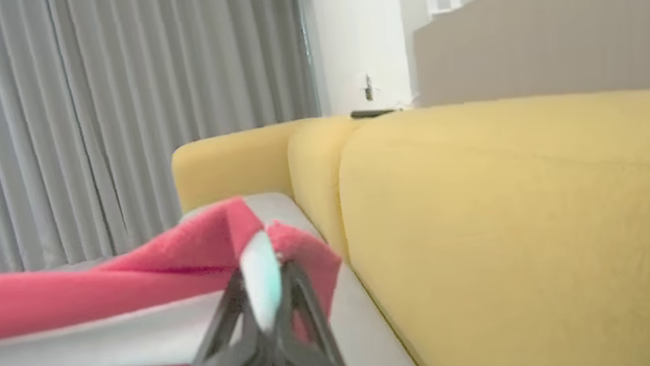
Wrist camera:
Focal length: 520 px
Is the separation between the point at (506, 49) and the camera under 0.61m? nope
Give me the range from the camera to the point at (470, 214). 0.60m
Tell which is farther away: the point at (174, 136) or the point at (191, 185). the point at (174, 136)
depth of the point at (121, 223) 3.28m
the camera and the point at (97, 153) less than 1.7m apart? nope
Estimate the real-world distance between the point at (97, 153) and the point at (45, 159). 0.34m
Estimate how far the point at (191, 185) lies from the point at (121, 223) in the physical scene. 0.99m
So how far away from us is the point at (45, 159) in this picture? 3.17m
